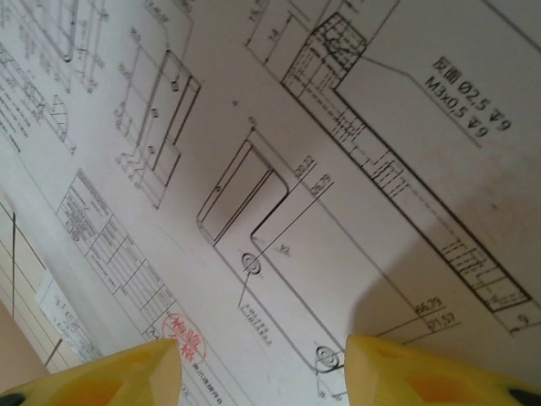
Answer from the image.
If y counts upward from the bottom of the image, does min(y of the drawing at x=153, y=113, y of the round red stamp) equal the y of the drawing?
No.

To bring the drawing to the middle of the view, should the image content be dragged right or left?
Right.

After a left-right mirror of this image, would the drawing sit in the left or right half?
Right.

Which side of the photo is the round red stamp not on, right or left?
Right.

